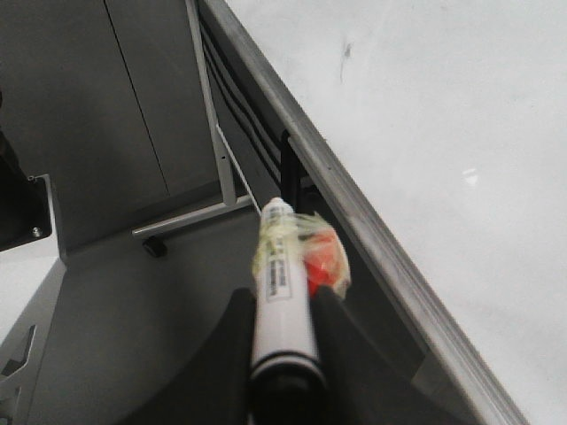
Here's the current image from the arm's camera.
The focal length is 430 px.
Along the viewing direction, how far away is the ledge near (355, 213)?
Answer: about 29 cm
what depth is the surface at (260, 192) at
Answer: about 76 cm
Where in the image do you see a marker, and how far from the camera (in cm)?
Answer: (282, 291), 10 cm
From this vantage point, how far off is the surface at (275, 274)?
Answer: about 11 cm
